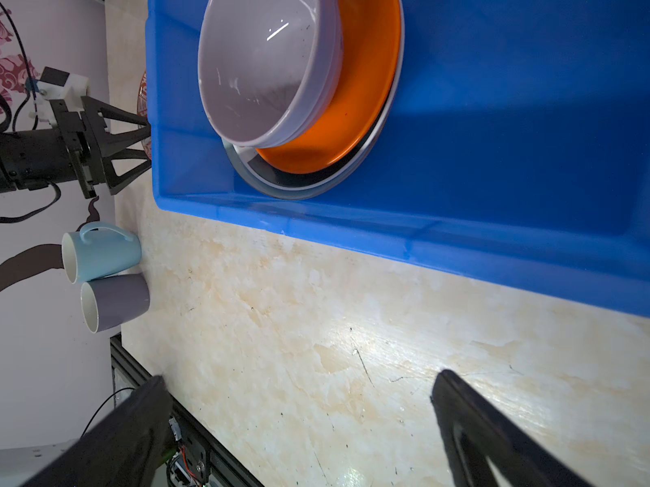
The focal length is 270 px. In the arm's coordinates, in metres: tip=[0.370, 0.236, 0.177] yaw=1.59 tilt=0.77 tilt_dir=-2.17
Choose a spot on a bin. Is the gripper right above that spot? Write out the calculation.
Bin: at (513, 126)
Going straight down, the gripper lands at: (421, 288)
Offset right in the image ≈ 0.056 m
Offset up in the image ≈ 0.109 m
Image right, in the arm's axes = (cos(yaw), sin(yaw)) = (cos(1.59), sin(1.59)) = (-0.019, 1.000)
Image up, in the arm's axes = (-sin(yaw), cos(yaw)) = (-1.000, -0.019)
Move = offset right × image right + offset up × image up = 0.056 × (-0.019, 1.000) + 0.109 × (-1.000, -0.019) = (-0.110, 0.054) m
Goal = tip + move = (0.370, 0.236) + (-0.110, 0.054) = (0.260, 0.290) m
Distance to move = √((-0.110)² + 0.054²) = 0.123 m
Lined up (within 0.02 m)? 0.123 ≥ 0.02, so no
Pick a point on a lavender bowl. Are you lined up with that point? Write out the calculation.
Lavender bowl: at (260, 71)
Going straight down, the gripper lands at: (421, 288)
Offset right in the image ≈ -0.109 m
Offset up in the image ≈ 0.166 m
Image right, in the arm's axes = (cos(yaw), sin(yaw)) = (cos(1.59), sin(1.59)) = (-0.019, 1.000)
Image up, in the arm's axes = (-sin(yaw), cos(yaw)) = (-1.000, -0.019)
Move = offset right × image right + offset up × image up = -0.109 × (-0.019, 1.000) + 0.166 × (-1.000, -0.019) = (-0.164, -0.112) m
Goal = tip + move = (0.370, 0.236) + (-0.164, -0.112) = (0.206, 0.124) m
Distance to move = √((-0.164)² + (-0.112)²) = 0.199 m
Lined up (within 0.02 m)? 0.199 ≥ 0.02, so no
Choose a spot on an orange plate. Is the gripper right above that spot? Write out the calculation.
Orange plate: at (361, 97)
Going straight down, the gripper lands at: (421, 288)
Offset right in the image ≈ -0.029 m
Offset up in the image ≈ 0.134 m
Image right, in the arm's axes = (cos(yaw), sin(yaw)) = (cos(1.59), sin(1.59)) = (-0.019, 1.000)
Image up, in the arm's axes = (-sin(yaw), cos(yaw)) = (-1.000, -0.019)
Move = offset right × image right + offset up × image up = -0.029 × (-0.019, 1.000) + 0.134 × (-1.000, -0.019) = (-0.133, -0.032) m
Goal = tip + move = (0.370, 0.236) + (-0.133, -0.032) = (0.237, 0.204) m
Distance to move = √((-0.133)² + (-0.032)²) = 0.137 m
Lined up (within 0.02 m)? 0.137 ≥ 0.02, so no
